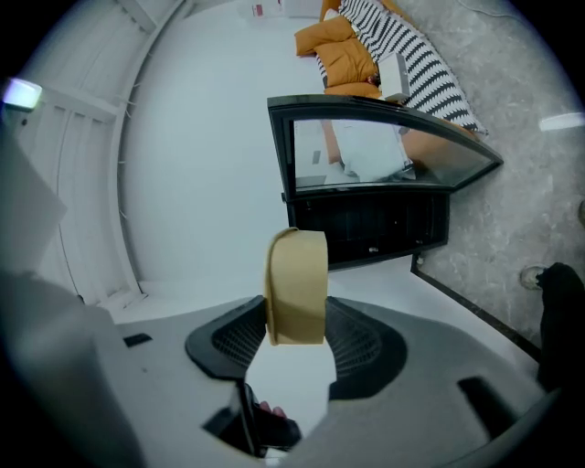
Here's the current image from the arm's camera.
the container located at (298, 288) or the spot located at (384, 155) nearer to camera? The container.
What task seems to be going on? gripping and moving an object
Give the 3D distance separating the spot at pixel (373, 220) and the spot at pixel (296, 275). 0.962 m.
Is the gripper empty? no, it's holding something
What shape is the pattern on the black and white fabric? zigzag stripes
